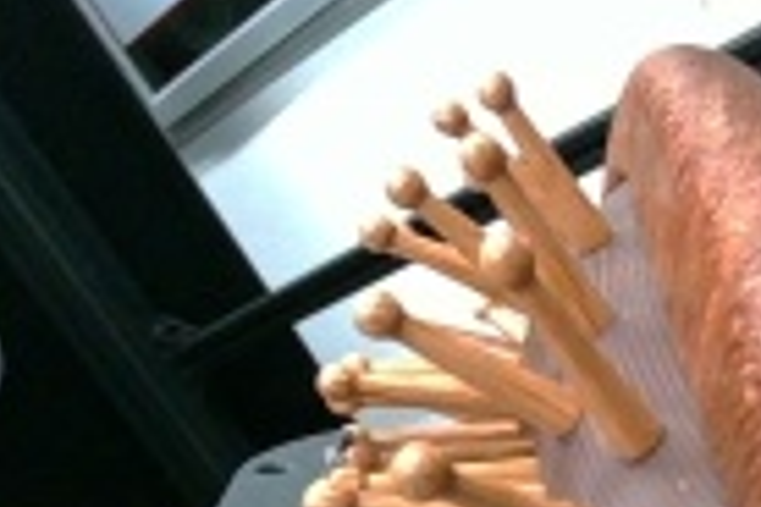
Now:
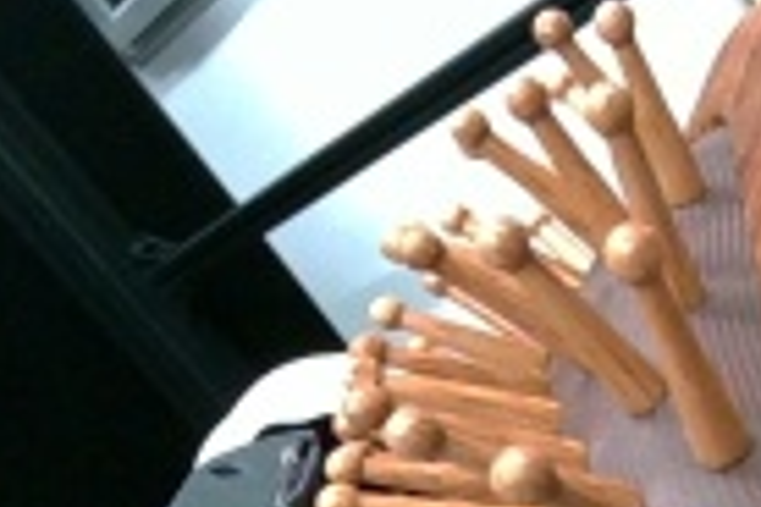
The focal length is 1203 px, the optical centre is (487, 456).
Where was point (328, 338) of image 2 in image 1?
[330, 422]
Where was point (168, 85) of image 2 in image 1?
[204, 169]
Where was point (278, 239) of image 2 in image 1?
[305, 331]
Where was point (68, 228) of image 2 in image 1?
[92, 305]
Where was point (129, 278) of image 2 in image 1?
[147, 358]
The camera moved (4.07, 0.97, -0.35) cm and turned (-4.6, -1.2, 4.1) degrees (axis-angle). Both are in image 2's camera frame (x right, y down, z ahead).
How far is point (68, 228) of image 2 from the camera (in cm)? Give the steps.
In image 1: (92, 305)
Lens distortion: small
Without the rotation = (92, 305) rotated by (4.6, 1.2, -4.1) degrees = (102, 235)
Parallax in x = 102 − 68 = 34 px
Pixels from centre = 102 − 487 = -385 px
Depth = (focal length × move right − pixels from centre × move ahead) / parallax = (1203 × 4.07 − (-385) × (-0.35)) / 34 = (4896.21 − 134.75) / 34 = 4761.46 / 34 = 140.0 cm
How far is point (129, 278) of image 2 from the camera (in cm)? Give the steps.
In image 1: (147, 358)
Lens distortion: small
Without the rotation = (147, 358) rotated by (4.6, 1.2, -4.1) degrees = (162, 285)
Parallax in x = 162 − 129 = 33 px
Pixels from centre = 162 − 487 = -325 px
Depth = (focal length × move right − pixels from centre × move ahead) / parallax = (1203 × 4.07 − (-325) × (-0.35)) / 33 = (4896.21 − 113.75) / 33 = 4782.46 / 33 = 144.9 cm
